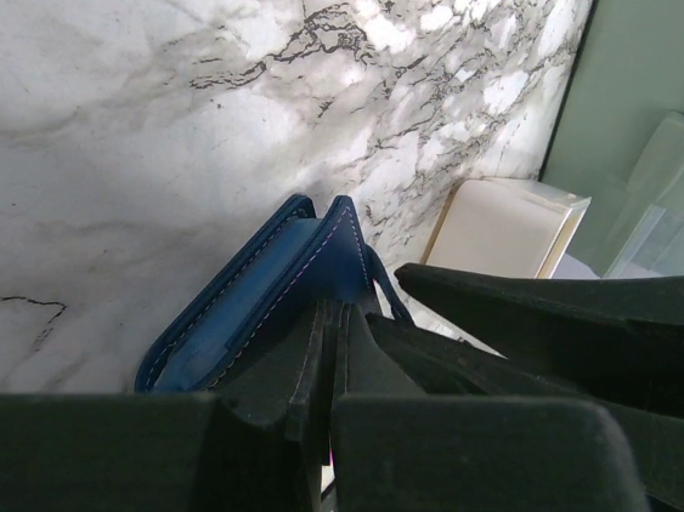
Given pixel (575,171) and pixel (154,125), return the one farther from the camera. Pixel (575,171) is the more distant one.
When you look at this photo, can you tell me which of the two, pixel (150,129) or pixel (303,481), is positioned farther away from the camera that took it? Pixel (150,129) is further away.
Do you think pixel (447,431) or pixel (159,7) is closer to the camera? Going with pixel (447,431).
